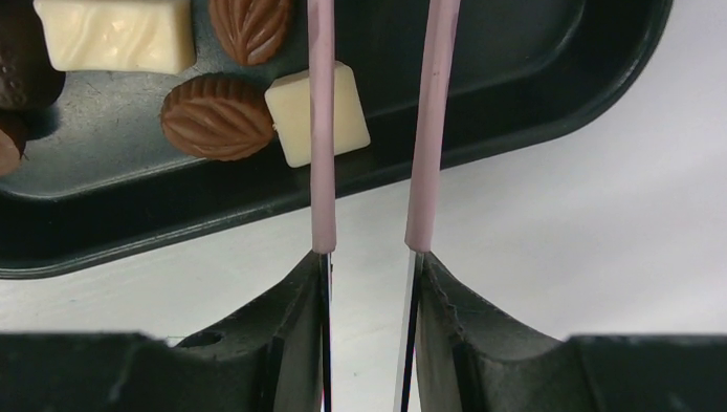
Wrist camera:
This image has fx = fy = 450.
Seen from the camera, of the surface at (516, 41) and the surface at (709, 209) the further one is the surface at (709, 209).
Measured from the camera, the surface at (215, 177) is 15.3 centimetres away.
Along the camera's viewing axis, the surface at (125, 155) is 15.3 centimetres out.
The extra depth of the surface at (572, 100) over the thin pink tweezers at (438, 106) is 3.3 centimetres.
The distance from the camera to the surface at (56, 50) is 12.0 centimetres.
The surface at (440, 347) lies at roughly 8.5 centimetres from the camera.
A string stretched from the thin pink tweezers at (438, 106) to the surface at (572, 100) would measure 6.2 centimetres.
